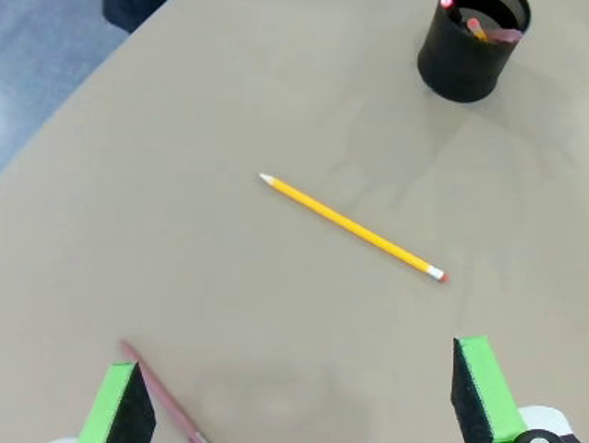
Question: What is the Euclidean distance between the surface at (438, 249) and the surface at (144, 159)? In centimeters, please. Round it.
Answer: 28 cm

Question: How far into the scene is the surface at (438, 249), counting from the camera? In centimeters, please. Round it.
Answer: 47 cm

Question: Which one is closer to the lens, the surface at (63, 88) or the surface at (70, 193), in this image?
Answer: the surface at (70, 193)

Question: How much further from the camera does the surface at (580, 45) appear to be than the surface at (151, 368)? In centimeters, please. Round it.
Answer: 10 cm

Question: I want to know how far the surface at (423, 278) is from the camera. In centimeters, please. Round it.
Answer: 46 cm

Question: Depth of the surface at (144, 159) from the viewer? In centimeters, please. Round it.
Answer: 50 cm

